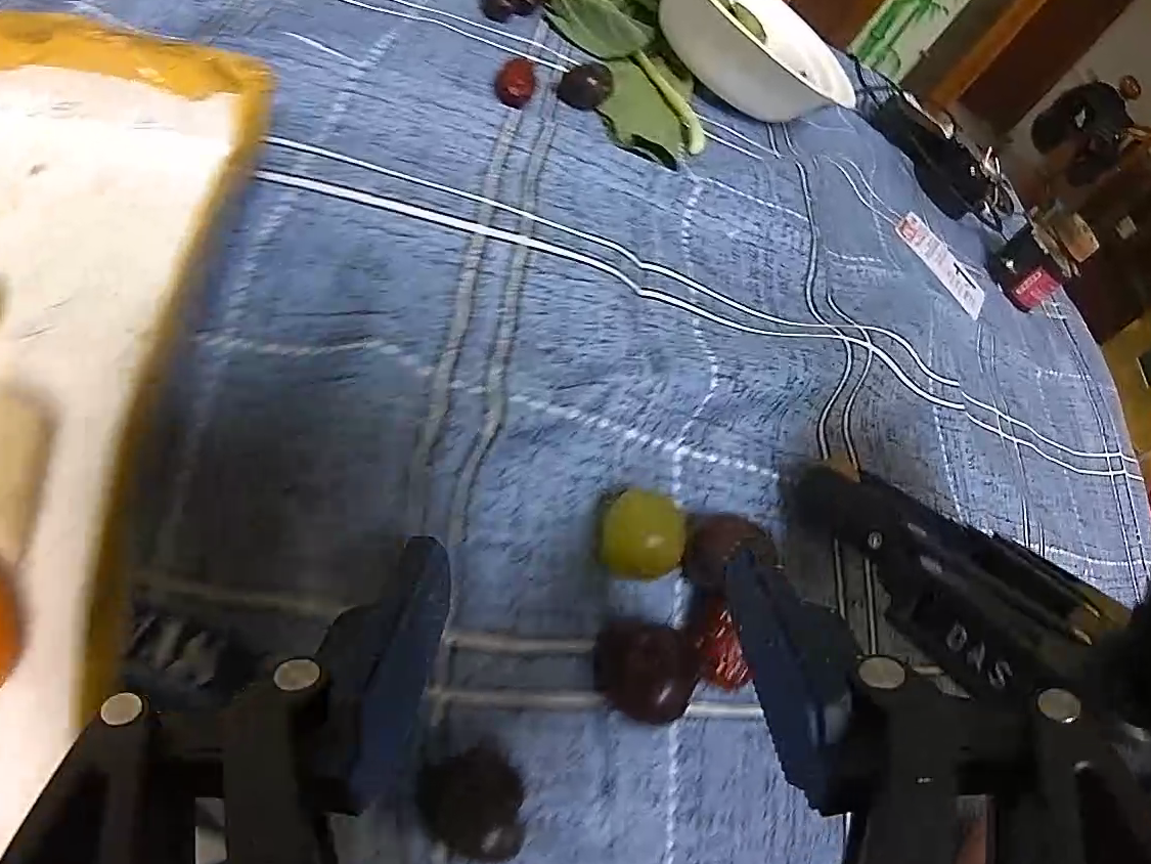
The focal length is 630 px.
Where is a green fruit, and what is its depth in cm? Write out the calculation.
Position in the image: (640, 544)
Endpoints: (638, 579), (649, 490)
Span in pixels = √((649 − 638)² + (579 − 490)²) = 90 px
Physical span ≈ 2.5 cm
Distance = focal length × physical span ÷ span in pixels = 630 × 2.5 ÷ 90 = 17.5 cm
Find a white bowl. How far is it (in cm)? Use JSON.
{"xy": [777, 81], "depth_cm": 31.2}
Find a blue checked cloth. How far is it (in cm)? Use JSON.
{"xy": [465, 321], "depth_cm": 19.3}
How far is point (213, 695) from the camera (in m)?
0.116
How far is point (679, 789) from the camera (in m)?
0.149
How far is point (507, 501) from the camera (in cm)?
17.2
